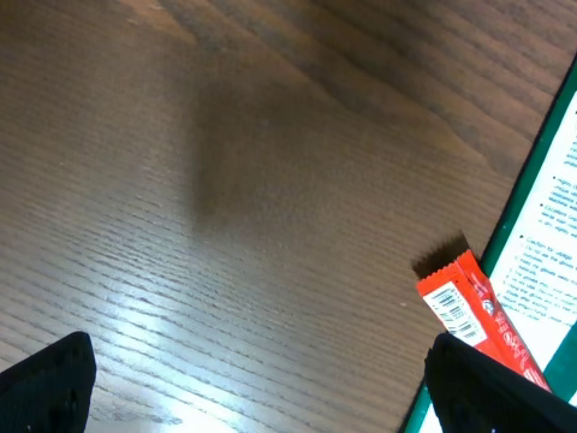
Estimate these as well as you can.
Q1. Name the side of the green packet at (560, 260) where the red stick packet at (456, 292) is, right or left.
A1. left

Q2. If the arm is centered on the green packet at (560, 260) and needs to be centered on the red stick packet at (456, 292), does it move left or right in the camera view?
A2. left

